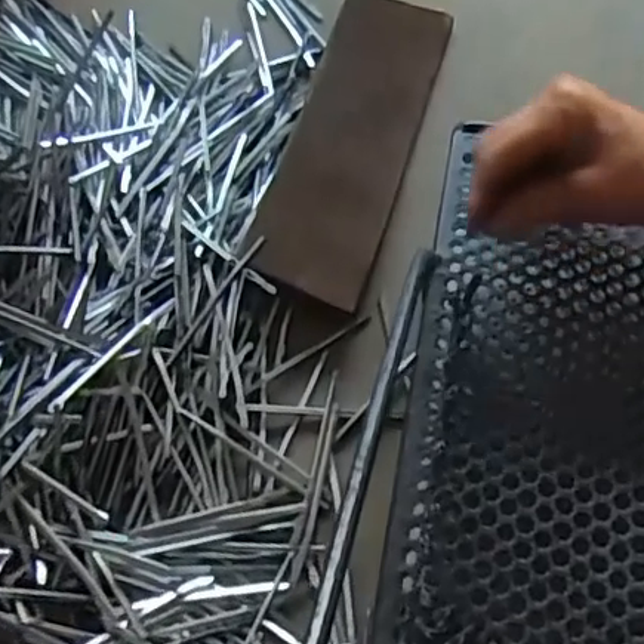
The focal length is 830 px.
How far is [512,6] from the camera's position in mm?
610

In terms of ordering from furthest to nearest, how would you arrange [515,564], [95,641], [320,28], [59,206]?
[320,28] → [59,206] → [95,641] → [515,564]

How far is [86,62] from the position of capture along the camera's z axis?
0.62 metres

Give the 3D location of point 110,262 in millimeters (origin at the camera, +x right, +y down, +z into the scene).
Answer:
(-136, -39, 540)

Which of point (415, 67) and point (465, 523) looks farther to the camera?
point (415, 67)

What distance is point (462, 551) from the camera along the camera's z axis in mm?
411

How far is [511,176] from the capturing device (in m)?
0.40

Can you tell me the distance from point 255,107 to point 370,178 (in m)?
0.11

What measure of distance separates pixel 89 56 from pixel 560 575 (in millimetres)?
489

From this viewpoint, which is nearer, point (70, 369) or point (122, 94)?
point (70, 369)

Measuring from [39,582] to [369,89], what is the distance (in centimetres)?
37.4

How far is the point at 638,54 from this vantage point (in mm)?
610

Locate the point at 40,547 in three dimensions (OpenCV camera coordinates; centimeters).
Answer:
(-15.3, 12.1, 47.7)

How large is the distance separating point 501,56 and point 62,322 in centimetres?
36.5

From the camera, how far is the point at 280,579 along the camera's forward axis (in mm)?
489

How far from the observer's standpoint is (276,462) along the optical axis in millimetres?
507

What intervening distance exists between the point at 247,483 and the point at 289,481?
0.088 ft

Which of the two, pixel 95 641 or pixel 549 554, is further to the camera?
pixel 95 641

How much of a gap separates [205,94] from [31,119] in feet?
0.43

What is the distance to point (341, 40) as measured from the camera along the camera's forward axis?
59.9cm

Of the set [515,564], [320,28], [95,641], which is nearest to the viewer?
[515,564]

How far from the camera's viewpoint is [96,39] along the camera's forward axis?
63.5 centimetres

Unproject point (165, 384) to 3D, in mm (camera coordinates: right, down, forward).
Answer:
(-95, 36, 517)
